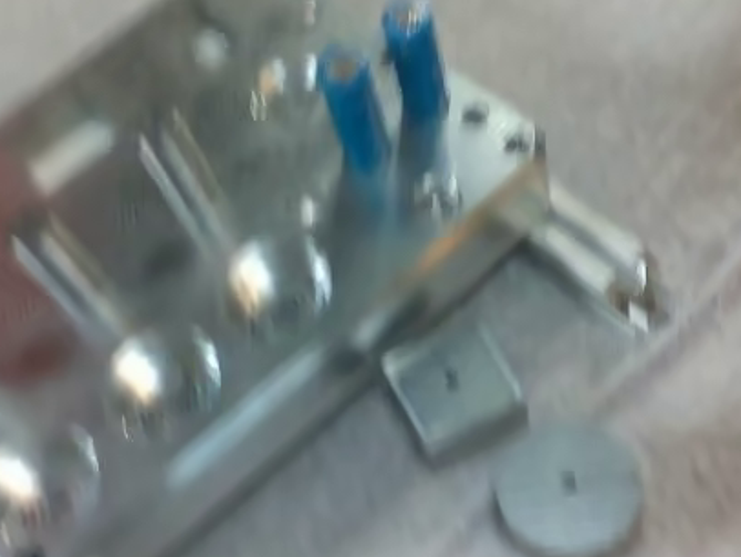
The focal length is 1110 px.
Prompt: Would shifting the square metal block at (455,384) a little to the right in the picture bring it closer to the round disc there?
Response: yes

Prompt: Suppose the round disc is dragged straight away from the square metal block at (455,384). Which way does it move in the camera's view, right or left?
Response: right

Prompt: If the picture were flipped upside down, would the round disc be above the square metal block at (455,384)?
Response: yes

